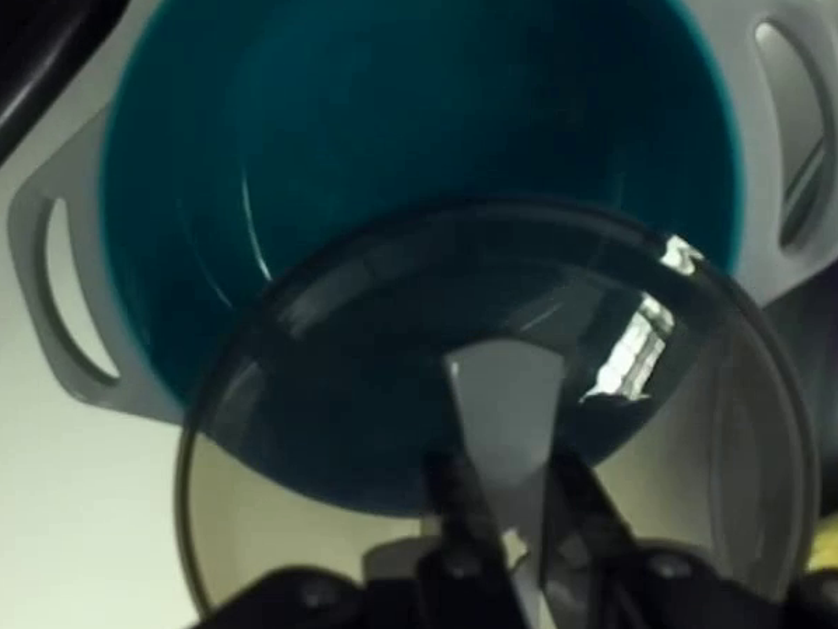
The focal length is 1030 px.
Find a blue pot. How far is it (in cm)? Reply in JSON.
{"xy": [415, 48], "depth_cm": 22.5}
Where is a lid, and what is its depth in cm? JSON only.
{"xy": [503, 331], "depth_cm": 17.3}
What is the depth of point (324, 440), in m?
0.183
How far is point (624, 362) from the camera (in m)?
0.173
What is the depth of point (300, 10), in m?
0.214
